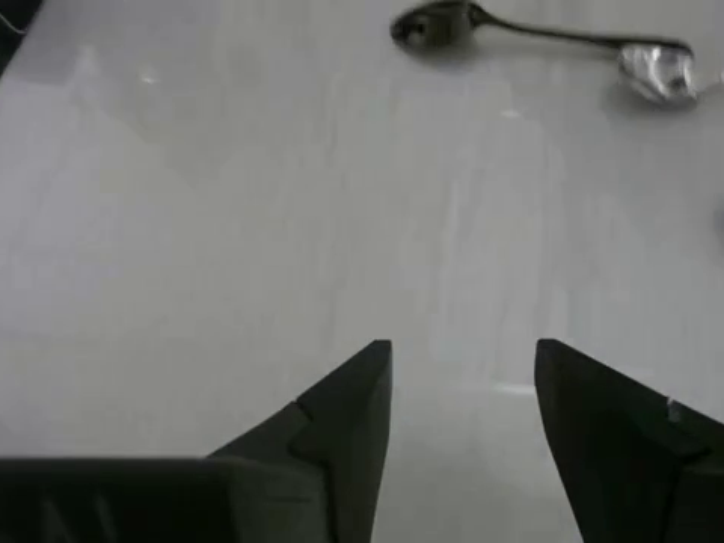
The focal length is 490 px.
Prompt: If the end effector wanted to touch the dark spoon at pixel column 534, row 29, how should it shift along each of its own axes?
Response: right by 54 millimetres; up by 89 millimetres; forward by 208 millimetres

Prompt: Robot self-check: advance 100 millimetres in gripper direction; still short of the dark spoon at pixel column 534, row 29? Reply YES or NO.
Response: YES

